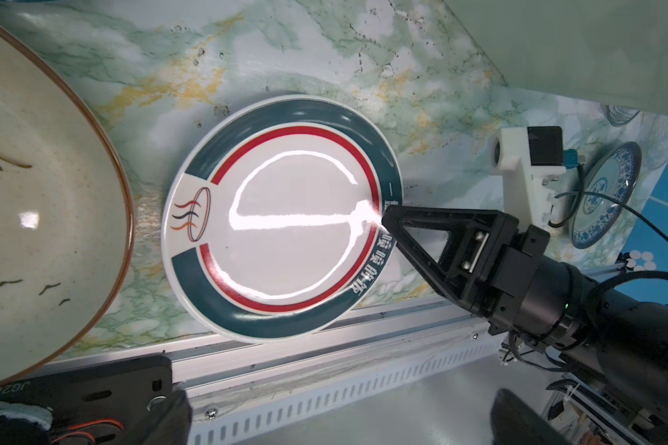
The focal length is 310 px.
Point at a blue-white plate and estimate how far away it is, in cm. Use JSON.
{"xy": [278, 245], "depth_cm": 24.4}
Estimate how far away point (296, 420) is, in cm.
33.8
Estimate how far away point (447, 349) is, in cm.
42.9
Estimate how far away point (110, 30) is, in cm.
15.3
